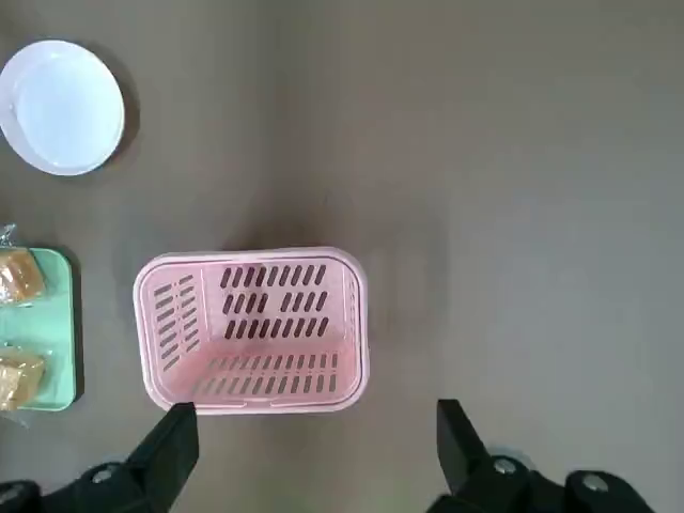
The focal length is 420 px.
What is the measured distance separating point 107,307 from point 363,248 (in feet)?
1.363

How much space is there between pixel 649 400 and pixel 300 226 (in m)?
0.604

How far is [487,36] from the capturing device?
22.33 inches

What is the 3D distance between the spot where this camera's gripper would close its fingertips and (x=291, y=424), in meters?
0.561

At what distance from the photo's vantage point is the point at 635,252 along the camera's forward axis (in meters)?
0.606

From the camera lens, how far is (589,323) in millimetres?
625

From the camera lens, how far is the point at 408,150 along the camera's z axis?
1.952 ft

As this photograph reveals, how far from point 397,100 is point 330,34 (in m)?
0.130

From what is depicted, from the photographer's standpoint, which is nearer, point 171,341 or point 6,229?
point 171,341

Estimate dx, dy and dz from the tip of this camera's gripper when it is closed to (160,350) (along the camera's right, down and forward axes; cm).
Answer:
(-22.3, 6.2, 36.7)

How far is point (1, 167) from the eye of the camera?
620 mm

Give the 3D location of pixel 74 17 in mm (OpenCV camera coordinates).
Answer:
(-381, -341, 582)

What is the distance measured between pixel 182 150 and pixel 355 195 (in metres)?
0.263

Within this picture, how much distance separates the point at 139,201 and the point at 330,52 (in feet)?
1.170

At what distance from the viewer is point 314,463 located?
67.7cm

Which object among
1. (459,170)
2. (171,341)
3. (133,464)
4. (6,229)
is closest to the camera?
(133,464)

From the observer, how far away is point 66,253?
0.638m

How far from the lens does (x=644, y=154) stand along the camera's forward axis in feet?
1.914

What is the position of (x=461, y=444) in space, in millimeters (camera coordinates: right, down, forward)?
(31, 49, 109)

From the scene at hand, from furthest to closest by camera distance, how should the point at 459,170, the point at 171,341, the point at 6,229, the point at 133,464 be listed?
the point at 6,229
the point at 459,170
the point at 171,341
the point at 133,464

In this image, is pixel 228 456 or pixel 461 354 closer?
pixel 461 354

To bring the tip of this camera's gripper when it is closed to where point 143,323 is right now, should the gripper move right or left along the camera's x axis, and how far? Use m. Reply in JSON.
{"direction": "left", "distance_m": 0.231}

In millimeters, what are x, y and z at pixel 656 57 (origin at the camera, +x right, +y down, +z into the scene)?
(429, -276, 563)

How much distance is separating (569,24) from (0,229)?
88.7 centimetres

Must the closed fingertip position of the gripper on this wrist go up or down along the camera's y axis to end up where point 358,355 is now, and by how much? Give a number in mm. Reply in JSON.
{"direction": "down", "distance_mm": 62}

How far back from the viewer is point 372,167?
0.601 meters

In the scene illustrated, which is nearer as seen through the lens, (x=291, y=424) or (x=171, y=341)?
(x=171, y=341)
